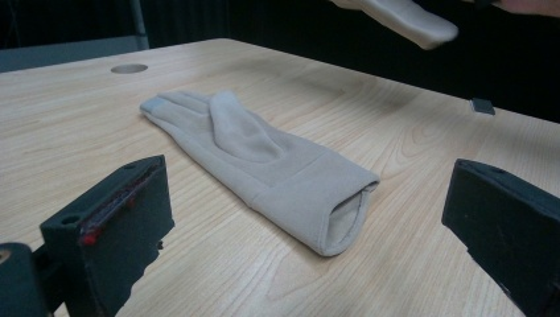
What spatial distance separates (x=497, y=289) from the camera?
0.483 feet

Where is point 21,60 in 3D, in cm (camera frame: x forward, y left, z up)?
(101.3, 91.9, 35.1)

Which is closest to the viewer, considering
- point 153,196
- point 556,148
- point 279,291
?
point 153,196

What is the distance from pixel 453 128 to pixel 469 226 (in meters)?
0.263

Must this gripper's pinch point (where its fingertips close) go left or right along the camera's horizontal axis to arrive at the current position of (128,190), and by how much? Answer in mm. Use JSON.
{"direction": "left", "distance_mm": 48}

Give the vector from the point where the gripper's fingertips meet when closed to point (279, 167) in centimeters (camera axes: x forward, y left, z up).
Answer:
(11.6, 1.0, 0.1)

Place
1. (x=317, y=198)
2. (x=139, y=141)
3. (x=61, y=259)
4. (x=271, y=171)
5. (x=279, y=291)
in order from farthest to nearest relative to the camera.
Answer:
(x=139, y=141)
(x=271, y=171)
(x=317, y=198)
(x=279, y=291)
(x=61, y=259)

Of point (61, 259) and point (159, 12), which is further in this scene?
point (159, 12)

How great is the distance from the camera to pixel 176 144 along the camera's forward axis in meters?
0.251

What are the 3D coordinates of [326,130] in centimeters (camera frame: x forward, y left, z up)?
(28.6, -4.6, 2.9)

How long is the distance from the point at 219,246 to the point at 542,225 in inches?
5.50

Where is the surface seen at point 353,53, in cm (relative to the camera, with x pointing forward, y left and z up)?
(56.5, -14.4, 20.8)

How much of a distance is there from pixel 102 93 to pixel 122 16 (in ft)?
4.288

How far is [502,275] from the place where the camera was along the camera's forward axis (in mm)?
70

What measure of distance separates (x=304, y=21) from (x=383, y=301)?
0.611 m

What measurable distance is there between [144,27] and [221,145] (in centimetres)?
146.0

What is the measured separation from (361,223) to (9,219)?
213 millimetres

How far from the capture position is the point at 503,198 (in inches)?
2.71

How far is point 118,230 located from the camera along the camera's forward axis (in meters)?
0.066

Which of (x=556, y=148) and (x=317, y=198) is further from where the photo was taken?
(x=556, y=148)

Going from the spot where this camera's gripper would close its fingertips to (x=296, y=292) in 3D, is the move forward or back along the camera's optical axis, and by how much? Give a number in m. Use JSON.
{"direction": "forward", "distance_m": 0.027}

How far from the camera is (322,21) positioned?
23.38 inches

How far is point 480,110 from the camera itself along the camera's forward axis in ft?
1.123

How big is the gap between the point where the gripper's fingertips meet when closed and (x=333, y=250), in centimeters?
6.9

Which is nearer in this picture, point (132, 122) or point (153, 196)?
point (153, 196)

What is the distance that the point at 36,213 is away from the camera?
0.576 ft

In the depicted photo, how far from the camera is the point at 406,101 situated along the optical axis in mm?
360
